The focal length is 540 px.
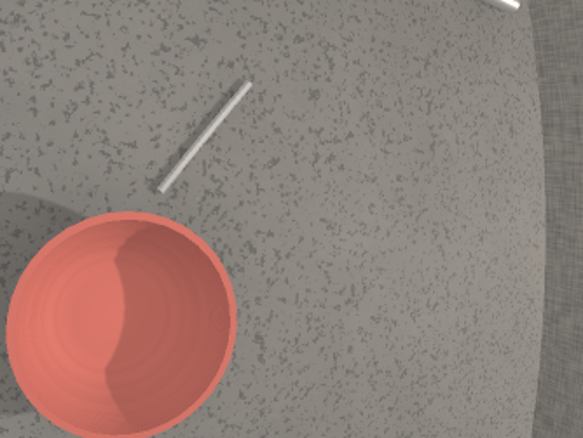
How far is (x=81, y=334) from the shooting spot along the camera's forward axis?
0.671 feet

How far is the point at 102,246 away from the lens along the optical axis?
0.664 ft

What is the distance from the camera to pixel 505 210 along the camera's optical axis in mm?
346

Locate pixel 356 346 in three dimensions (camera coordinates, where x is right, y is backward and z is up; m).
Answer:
(0.036, -0.287, -0.069)

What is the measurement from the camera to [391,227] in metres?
0.292

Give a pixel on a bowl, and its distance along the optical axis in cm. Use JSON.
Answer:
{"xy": [121, 327], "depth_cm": 21.4}

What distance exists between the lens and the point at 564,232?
2.031ft

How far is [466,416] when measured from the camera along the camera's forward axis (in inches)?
13.76

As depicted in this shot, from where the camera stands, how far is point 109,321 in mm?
211

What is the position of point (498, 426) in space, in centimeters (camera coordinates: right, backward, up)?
(16.3, -37.4, -15.6)

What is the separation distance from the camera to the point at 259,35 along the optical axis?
0.788ft
